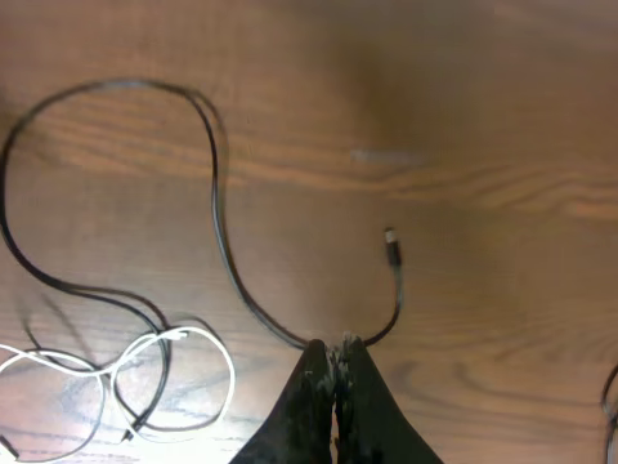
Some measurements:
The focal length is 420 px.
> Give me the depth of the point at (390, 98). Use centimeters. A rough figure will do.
The depth is 47 centimeters.
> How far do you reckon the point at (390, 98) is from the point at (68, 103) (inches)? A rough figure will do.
About 13 inches apart.
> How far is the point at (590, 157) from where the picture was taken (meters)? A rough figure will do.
Approximately 0.51 meters.
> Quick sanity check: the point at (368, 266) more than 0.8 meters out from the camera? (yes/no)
no
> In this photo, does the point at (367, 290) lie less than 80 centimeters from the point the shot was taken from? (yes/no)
yes
